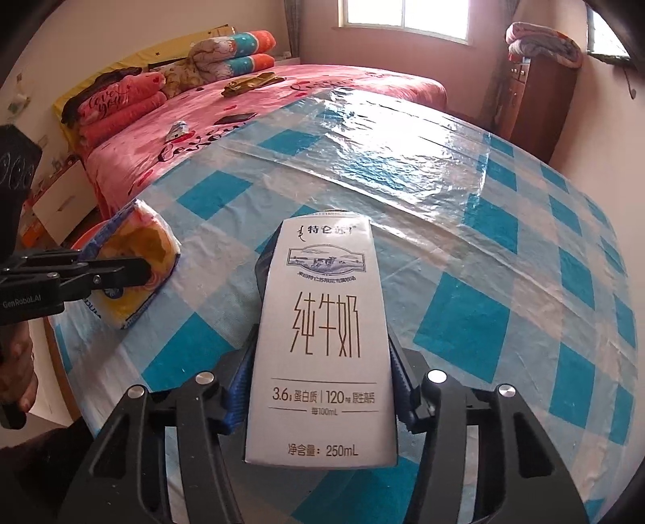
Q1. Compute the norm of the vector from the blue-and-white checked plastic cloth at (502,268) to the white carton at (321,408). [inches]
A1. approximately 6.4in

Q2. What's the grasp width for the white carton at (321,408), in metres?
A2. approximately 0.051m

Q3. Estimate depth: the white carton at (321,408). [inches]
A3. approximately 3.0in

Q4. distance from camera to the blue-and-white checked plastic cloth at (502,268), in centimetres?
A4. approximately 15.2cm

